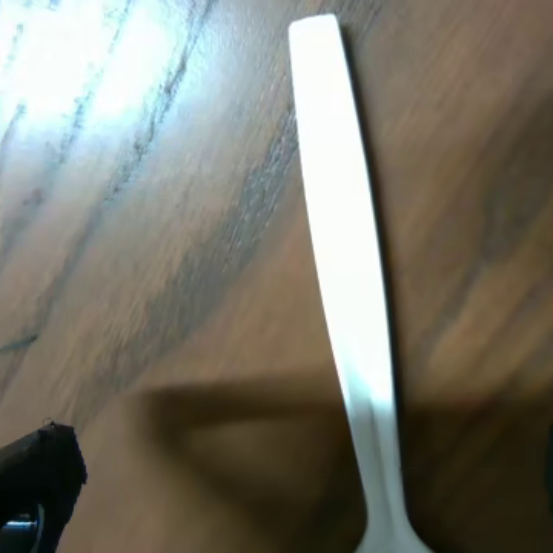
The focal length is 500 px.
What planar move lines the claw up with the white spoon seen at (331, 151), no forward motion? right 0.5 cm, up 5.4 cm
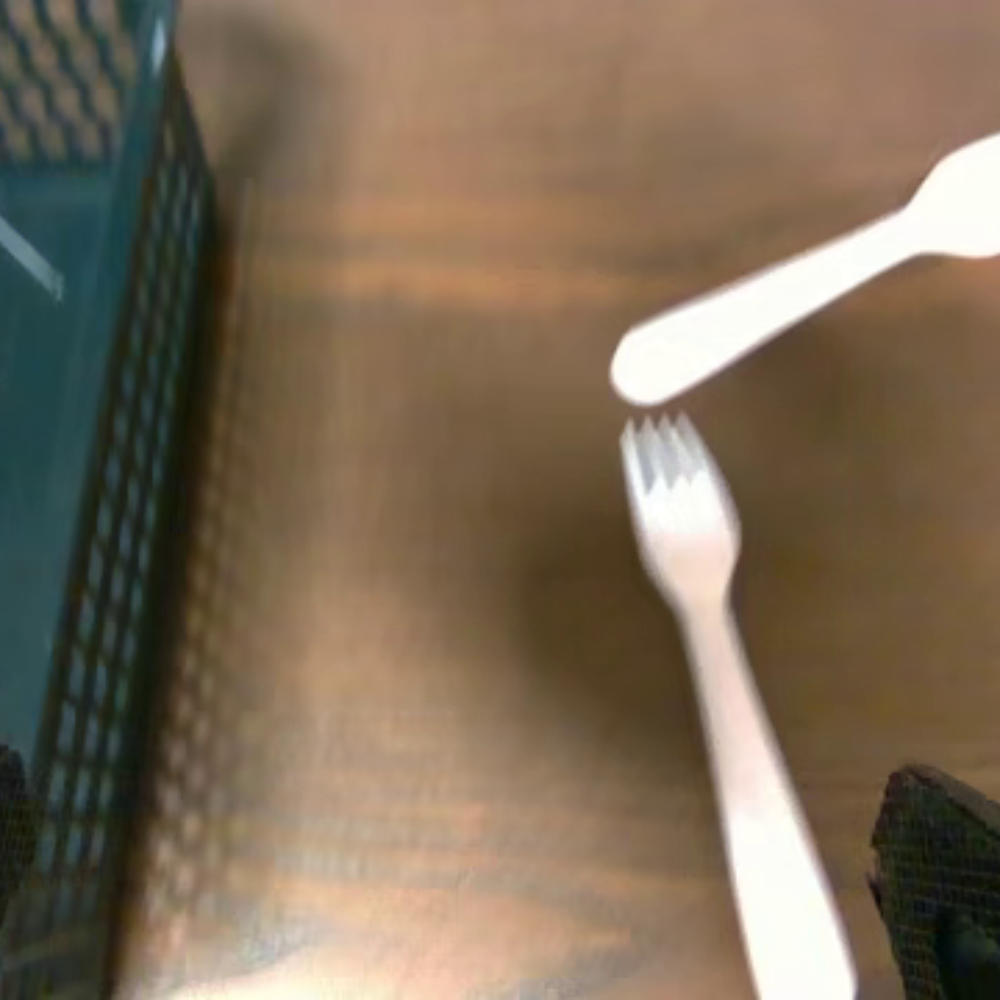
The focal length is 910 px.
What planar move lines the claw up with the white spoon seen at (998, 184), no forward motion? right 17.2 cm, up 4.4 cm
